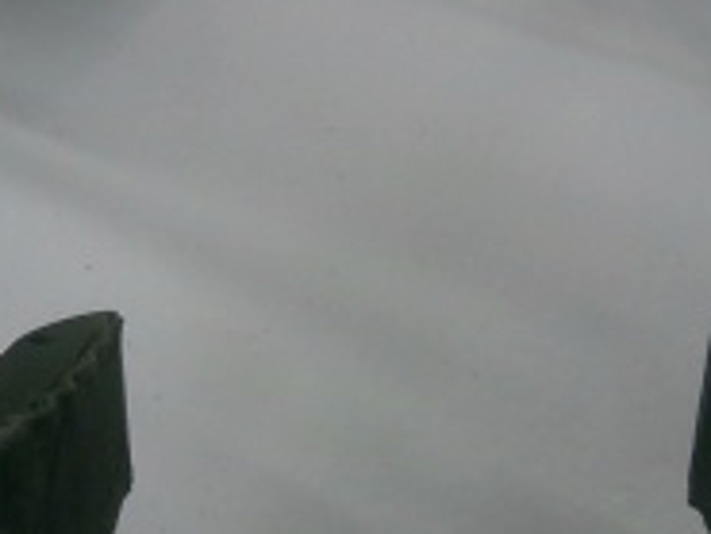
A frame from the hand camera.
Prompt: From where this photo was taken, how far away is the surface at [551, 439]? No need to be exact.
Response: 5 inches

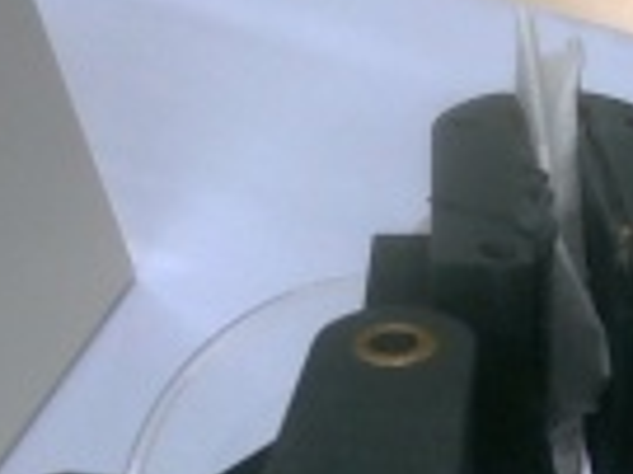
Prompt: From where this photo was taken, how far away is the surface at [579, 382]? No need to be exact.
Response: 3 inches

